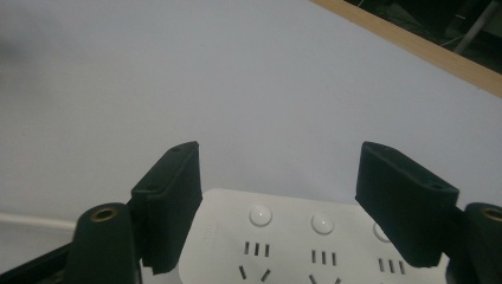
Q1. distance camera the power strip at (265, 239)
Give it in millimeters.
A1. 164 mm

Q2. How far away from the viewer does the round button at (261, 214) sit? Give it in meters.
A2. 0.172 m

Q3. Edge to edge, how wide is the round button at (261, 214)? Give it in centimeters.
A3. 1.4 cm

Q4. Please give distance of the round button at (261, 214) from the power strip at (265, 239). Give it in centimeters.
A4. 1.6 cm

